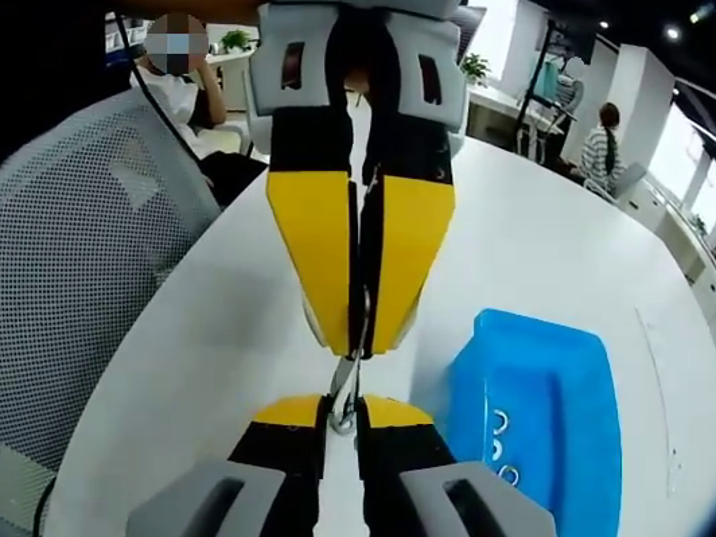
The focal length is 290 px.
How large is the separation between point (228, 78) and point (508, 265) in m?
3.467

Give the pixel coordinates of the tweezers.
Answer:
(346, 376)

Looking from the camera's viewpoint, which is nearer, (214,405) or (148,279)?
(214,405)

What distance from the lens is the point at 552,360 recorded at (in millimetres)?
176

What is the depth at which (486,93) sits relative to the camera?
1819 millimetres

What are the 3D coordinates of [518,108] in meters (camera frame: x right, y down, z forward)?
(1.162, -1.136, 1.556)

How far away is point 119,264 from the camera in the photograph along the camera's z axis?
0.175 m

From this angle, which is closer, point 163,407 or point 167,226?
point 163,407

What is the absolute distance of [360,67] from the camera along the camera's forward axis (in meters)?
0.095

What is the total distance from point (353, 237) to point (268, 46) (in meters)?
0.074

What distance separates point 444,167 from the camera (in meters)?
0.074

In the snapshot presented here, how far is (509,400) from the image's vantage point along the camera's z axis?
0.169 metres

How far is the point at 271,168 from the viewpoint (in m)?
0.066

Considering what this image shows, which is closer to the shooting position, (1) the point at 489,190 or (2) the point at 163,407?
(2) the point at 163,407

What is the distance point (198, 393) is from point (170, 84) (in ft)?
3.120

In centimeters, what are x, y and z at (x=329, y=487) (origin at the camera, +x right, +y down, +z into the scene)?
(-1.4, 12.0, 12.1)

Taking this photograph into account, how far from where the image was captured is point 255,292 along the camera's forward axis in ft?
0.677

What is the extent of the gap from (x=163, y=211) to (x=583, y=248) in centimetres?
55.2
